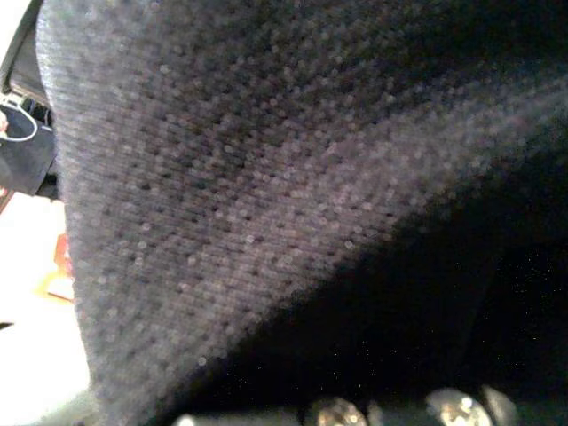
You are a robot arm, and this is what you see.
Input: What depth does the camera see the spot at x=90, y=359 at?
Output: It's 70 mm away.
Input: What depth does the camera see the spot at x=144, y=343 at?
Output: It's 67 mm away.
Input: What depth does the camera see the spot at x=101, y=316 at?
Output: It's 68 mm away.
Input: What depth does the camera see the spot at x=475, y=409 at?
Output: It's 61 mm away.
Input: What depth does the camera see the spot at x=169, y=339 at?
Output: It's 65 mm away.
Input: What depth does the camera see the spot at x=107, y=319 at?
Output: It's 68 mm away.
